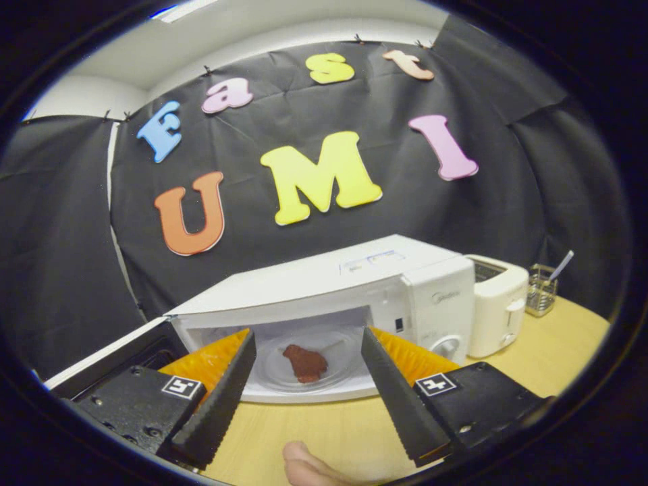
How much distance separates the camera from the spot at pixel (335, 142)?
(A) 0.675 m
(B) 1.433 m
A
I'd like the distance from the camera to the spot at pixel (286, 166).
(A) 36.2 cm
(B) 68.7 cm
B
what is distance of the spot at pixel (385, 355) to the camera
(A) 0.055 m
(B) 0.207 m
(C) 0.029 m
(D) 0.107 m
D
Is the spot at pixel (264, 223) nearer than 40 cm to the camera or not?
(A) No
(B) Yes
A
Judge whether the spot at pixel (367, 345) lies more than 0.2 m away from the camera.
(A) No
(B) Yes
A
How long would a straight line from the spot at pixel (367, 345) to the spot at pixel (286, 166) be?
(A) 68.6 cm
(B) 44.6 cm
A
